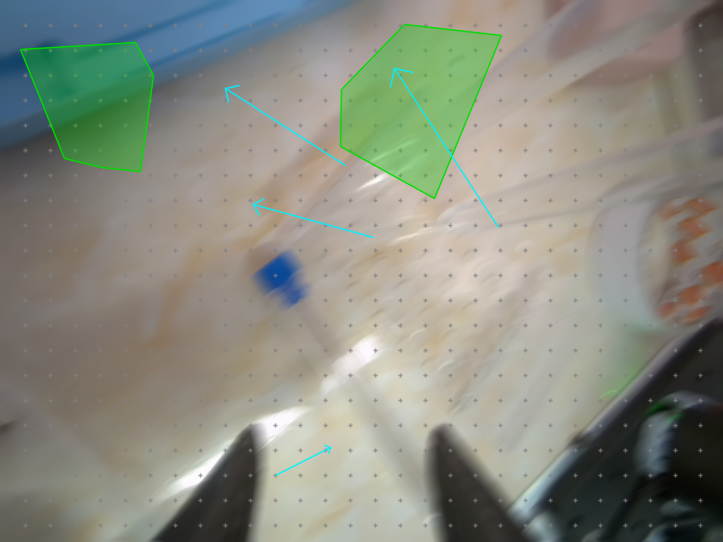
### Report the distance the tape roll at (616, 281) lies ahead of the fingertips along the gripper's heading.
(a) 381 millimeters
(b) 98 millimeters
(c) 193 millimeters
b

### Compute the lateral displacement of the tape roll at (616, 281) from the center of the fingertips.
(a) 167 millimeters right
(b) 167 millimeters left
a

